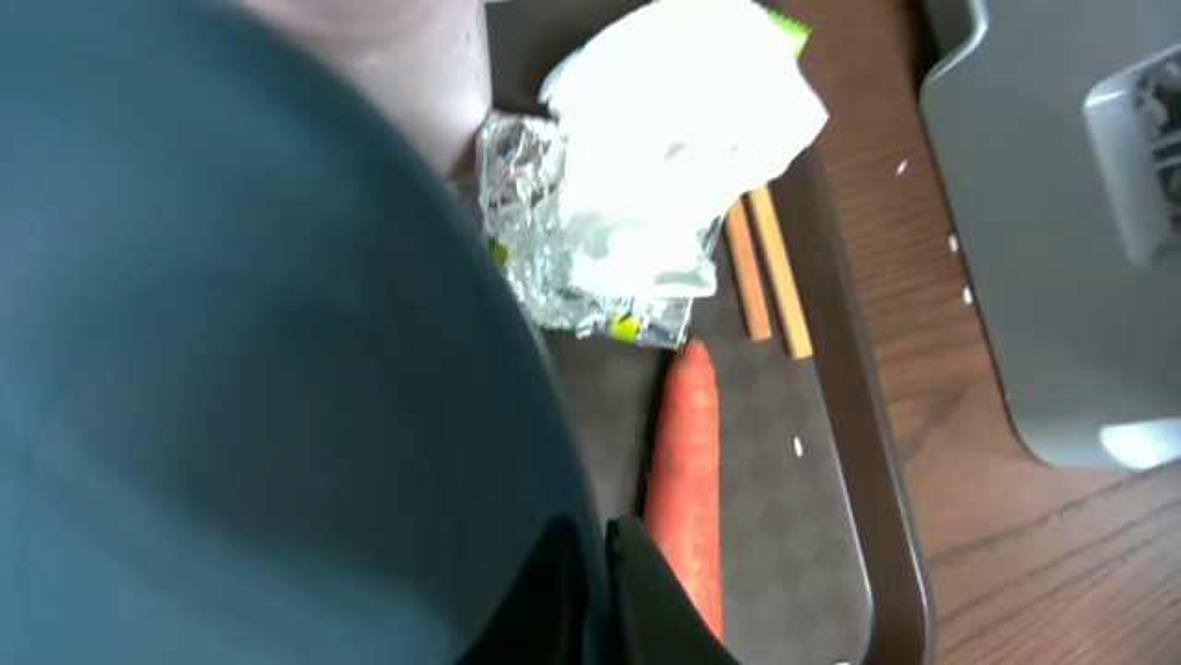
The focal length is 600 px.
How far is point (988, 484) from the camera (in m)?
0.24
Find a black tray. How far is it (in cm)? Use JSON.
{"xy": [822, 564], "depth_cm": 21.5}
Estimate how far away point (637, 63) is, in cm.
17.8
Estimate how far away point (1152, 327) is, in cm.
19.6
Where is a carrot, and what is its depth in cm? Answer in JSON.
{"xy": [683, 510], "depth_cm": 18.3}
